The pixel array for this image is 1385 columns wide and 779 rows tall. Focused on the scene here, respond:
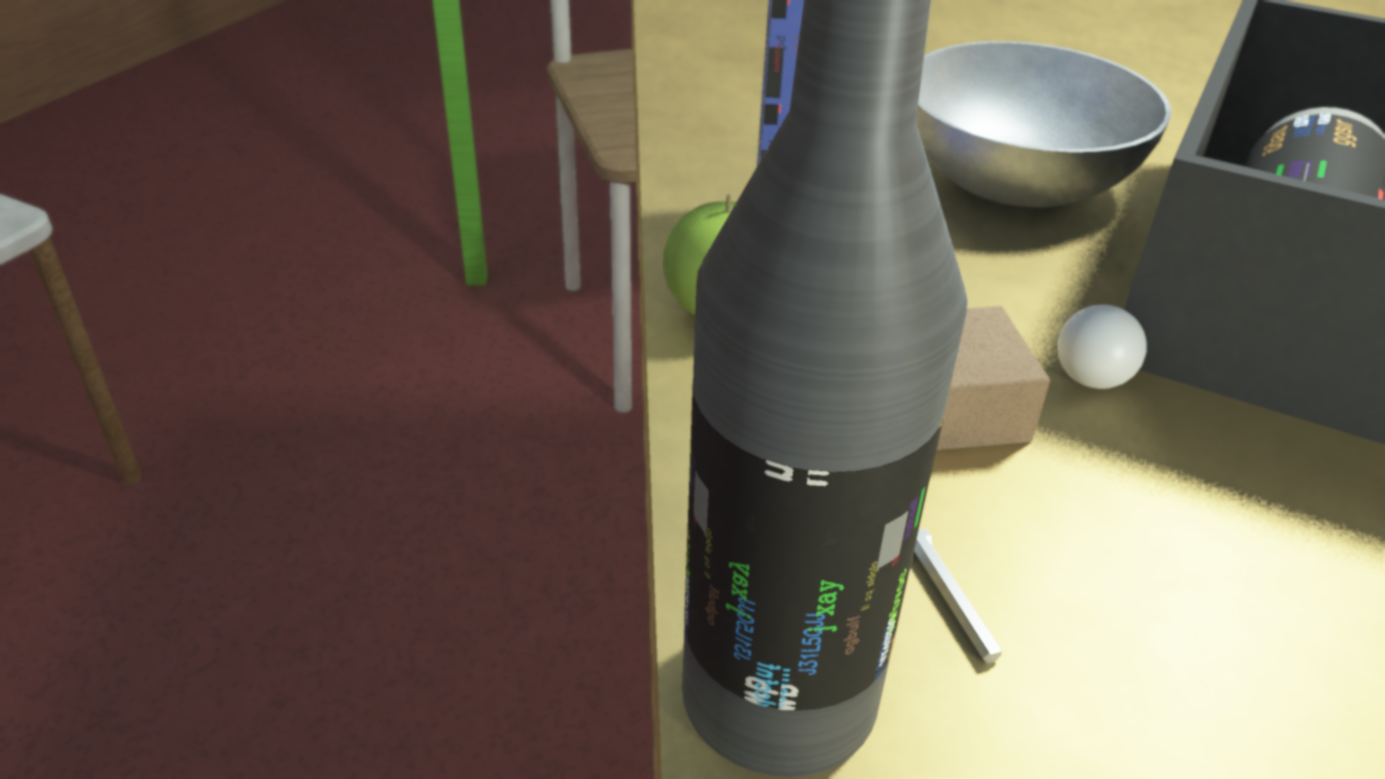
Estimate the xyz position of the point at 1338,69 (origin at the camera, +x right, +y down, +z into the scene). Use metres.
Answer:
(0.402, -0.199, 0.700)

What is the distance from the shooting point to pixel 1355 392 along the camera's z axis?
1.798ft

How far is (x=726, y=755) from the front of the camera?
40.7 centimetres

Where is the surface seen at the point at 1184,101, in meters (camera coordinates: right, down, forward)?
(0.380, -0.222, 0.866)

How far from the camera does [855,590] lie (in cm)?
34.3

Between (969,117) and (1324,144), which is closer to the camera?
(1324,144)

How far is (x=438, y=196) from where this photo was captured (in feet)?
8.014

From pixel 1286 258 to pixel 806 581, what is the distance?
1.092 feet

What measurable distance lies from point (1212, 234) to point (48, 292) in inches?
58.00

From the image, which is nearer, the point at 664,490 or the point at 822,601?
the point at 822,601

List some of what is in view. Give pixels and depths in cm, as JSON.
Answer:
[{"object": "ball", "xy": [1101, 346], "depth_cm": 55.6}]

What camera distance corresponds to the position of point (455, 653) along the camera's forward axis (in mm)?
1496

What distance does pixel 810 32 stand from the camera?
263mm

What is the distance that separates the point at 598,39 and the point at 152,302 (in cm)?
152.8

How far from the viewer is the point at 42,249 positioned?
1464 millimetres

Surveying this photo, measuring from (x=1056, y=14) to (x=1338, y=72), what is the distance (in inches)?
13.44

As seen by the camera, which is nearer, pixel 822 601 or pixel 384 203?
pixel 822 601

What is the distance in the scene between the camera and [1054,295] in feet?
2.136
